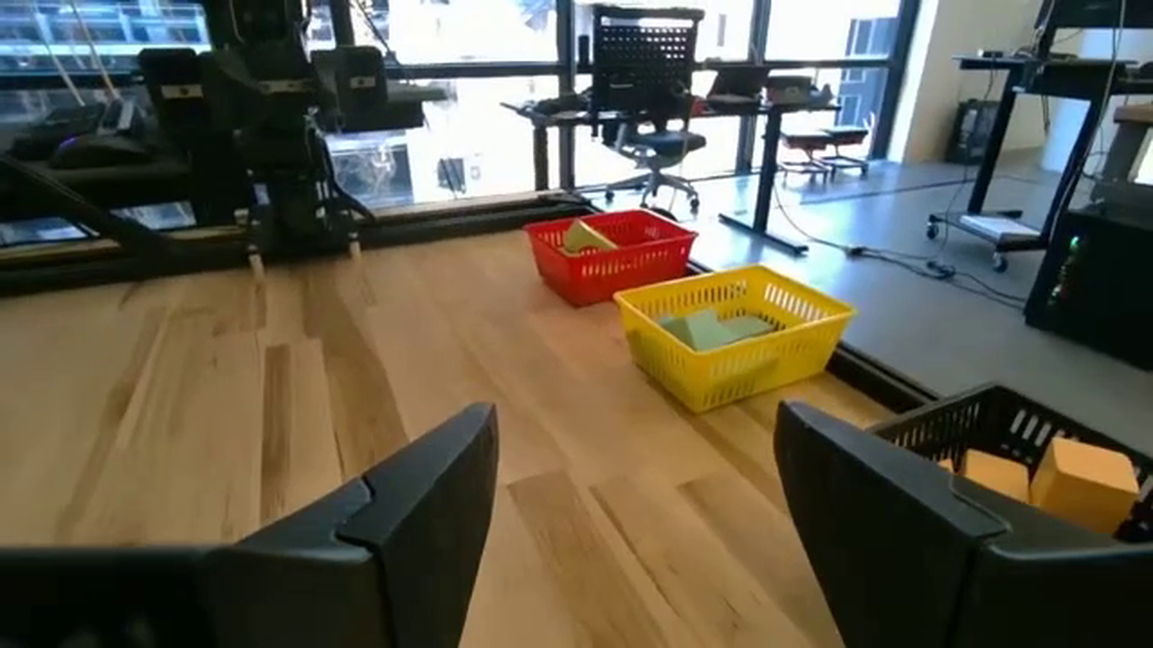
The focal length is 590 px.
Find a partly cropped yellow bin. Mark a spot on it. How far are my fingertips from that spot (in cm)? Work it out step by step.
Where the fingertips would meet: at (644, 425), depth ≈ 10.9 cm
Partly cropped yellow bin: at (717, 377), depth ≈ 40.1 cm
Forward = object depth − fingertip depth = 40.1 − 10.9 = 29.2 cm
Right of the fingertips ≈ 7.9 cm
Down from the fingertips ≈ 1.6 cm
Total distance = √(forward² + right² + down²) = √(29.2² + 7.9² + 1.6²) = 30.3 cm
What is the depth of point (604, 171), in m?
4.00
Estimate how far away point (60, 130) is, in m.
0.87
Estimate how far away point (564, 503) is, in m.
0.34
